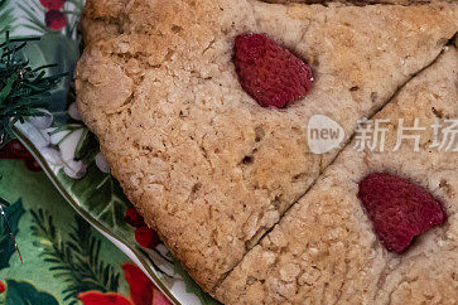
how far between point (x=126, y=59) and the fresh raspberry at (x=399, y=209)
A. 5.2 inches B. 3.6 inches C. 10.5 inches D. 7.4 inches
B
Distance between point (x=236, y=179) and point (x=117, y=57) please
A. 1.1 inches B. 6.8 inches C. 2.0 inches D. 3.7 inches
C
What distance separates the fresh raspberry at (x=399, y=209) from the camera?
A. 21.7 inches B. 12.8 inches
B
how far away is point (x=126, y=59) from the camera in this shot
A. 7.3 inches B. 13.2 inches
B
How far does point (x=117, y=57) lie from the point of view of this shot?
A. 13.2 inches B. 7.4 inches
A
Please report the distance between the lens and point (x=236, y=179).
A. 27.1 inches B. 13.0 inches C. 6.2 inches D. 56.8 inches
B
Point (x=265, y=219) is how far from the camera?
A. 27.6 inches B. 13.0 inches
B
